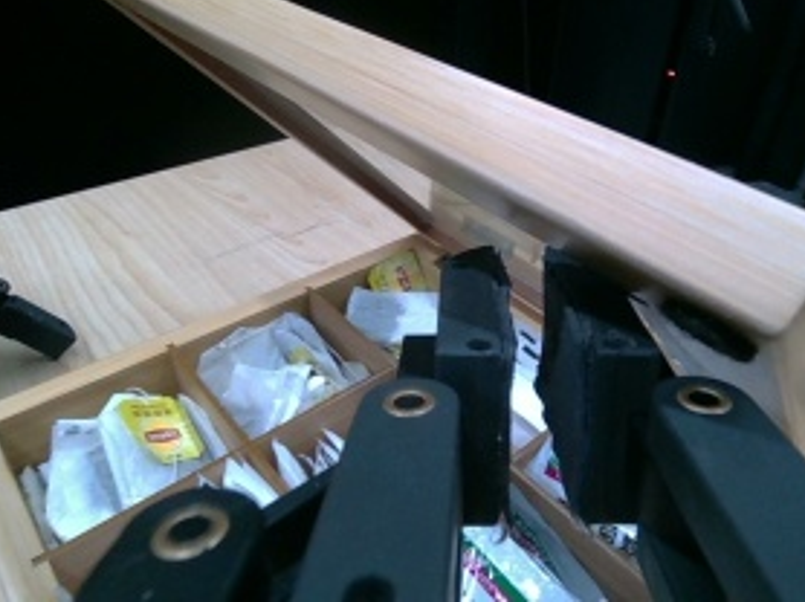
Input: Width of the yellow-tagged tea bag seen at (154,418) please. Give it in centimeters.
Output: 2.1 centimeters
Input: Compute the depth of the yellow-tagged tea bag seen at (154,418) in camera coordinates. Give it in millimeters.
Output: 252 millimeters
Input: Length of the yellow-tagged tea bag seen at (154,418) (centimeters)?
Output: 3.4 centimeters
